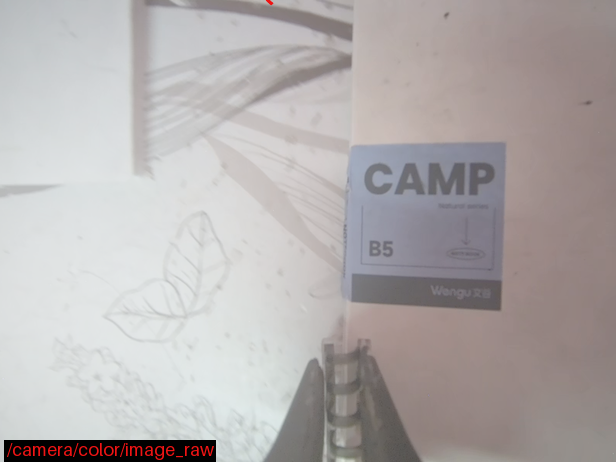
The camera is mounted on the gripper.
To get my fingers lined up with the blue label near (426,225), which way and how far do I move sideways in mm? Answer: About 31 mm to the right.
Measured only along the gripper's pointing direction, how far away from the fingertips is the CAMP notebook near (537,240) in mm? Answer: Approx. 19 mm.
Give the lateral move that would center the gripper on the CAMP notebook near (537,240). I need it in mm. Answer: Approximately 69 mm to the right.
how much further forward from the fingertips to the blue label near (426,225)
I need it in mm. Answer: Approximately 23 mm.
